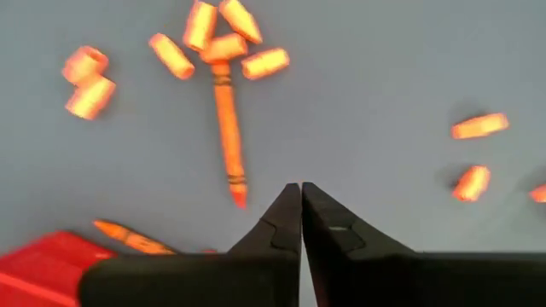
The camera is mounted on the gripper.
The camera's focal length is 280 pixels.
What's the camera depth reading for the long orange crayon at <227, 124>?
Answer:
0.163 metres
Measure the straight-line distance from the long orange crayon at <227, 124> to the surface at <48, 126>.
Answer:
0.104 metres
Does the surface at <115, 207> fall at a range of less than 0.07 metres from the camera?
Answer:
nope
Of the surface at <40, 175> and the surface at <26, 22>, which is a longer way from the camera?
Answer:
the surface at <40, 175>
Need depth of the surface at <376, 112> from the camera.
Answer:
0.170 metres
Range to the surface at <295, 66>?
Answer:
0.159 metres
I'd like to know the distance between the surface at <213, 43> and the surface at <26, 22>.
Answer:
0.097 metres
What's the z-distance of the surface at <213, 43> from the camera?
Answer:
0.147 metres
